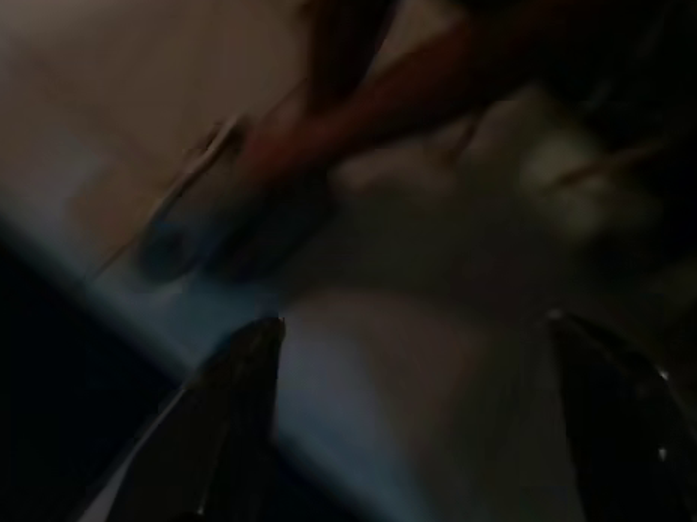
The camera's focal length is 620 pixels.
which one closer to camera, point (243, 352) or point (271, 98)? Answer in a sentence. Answer: Point (243, 352) is closest.
In this photo, does point (82, 15) lie less than 60 inches from the point the shot was taken from? Answer: Yep
Distance between point (194, 91) and point (243, 352) please
Use inches. Tell me briefly. Answer: Somewhere around 34 inches.
